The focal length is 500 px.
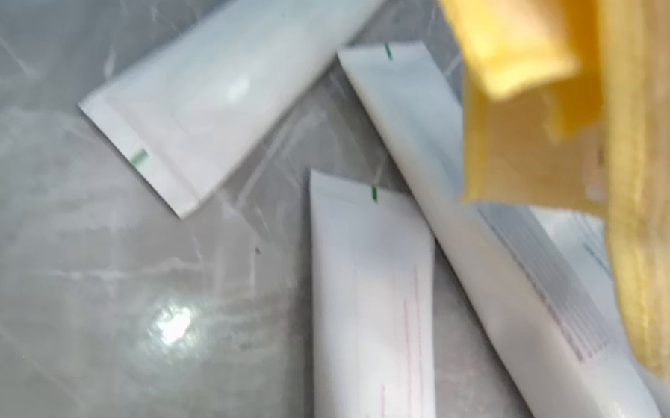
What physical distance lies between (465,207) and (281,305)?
73mm

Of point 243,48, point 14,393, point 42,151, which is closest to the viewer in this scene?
point 14,393

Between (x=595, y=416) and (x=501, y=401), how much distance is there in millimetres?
30

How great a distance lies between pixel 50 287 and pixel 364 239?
0.101 metres

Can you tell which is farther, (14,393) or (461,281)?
(461,281)

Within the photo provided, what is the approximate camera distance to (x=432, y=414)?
0.505 feet

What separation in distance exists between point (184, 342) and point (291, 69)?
9.5cm

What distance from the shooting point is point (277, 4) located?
0.184 meters

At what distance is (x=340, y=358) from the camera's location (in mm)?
150

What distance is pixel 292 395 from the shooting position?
15.5 centimetres

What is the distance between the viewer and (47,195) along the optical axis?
14.9 cm

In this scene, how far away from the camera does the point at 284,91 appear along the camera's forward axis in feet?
0.592

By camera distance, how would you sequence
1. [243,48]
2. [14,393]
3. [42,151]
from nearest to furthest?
[14,393] < [42,151] < [243,48]

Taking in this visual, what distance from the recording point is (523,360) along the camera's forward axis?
6.75 inches

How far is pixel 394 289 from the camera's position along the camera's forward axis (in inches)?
6.55

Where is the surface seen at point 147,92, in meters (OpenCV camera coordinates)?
(-0.065, -0.036, 0.168)

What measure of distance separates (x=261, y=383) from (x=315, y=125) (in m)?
0.091

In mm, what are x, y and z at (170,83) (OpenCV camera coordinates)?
(-57, -39, 170)

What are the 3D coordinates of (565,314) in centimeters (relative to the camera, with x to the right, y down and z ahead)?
(7.2, 3.3, 16.9)

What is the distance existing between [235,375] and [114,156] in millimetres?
79

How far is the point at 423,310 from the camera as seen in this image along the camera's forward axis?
6.64 inches

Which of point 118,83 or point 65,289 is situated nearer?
point 65,289

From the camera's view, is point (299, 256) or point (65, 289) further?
point (299, 256)
